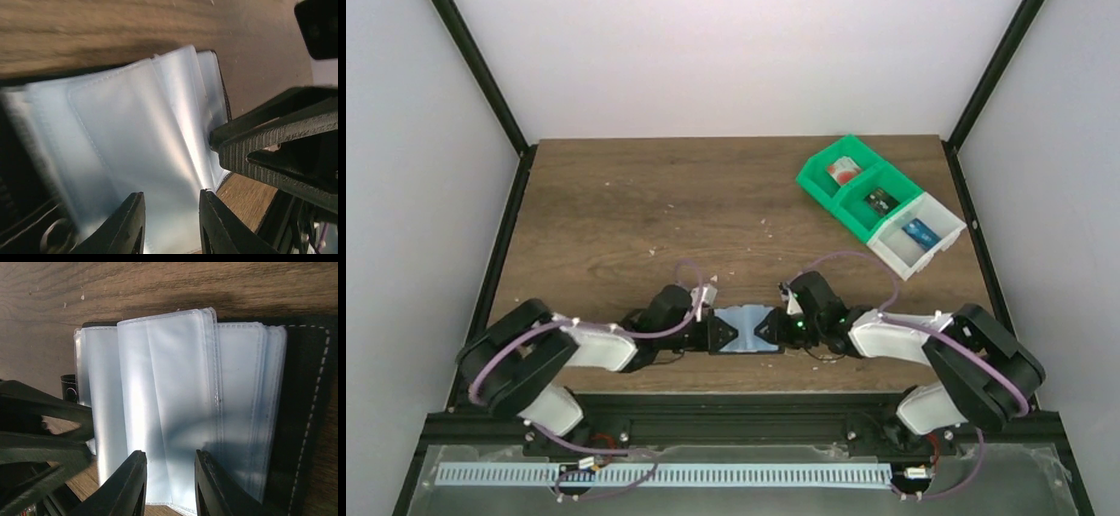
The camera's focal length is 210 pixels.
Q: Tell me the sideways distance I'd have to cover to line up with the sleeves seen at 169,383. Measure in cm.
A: Left: 0.1 cm.
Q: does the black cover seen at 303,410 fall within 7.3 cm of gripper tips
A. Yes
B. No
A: A. Yes
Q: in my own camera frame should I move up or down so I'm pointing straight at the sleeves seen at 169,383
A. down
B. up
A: B. up
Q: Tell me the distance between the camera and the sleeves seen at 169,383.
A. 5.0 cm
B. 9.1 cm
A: B. 9.1 cm
